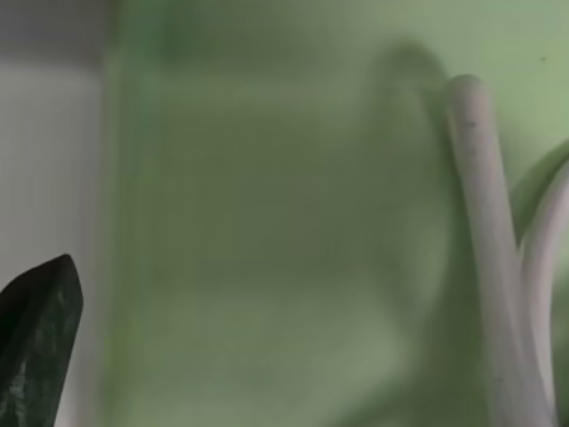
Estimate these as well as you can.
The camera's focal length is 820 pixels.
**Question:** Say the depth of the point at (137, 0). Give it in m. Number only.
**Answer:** 0.162

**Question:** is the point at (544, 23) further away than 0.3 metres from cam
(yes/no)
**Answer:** no

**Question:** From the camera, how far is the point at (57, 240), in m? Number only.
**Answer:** 0.168

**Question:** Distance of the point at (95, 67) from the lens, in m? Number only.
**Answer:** 0.166

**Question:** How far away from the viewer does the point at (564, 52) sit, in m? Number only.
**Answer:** 0.166

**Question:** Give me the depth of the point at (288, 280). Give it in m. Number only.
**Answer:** 0.167

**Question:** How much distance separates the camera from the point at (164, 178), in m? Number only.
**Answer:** 0.165

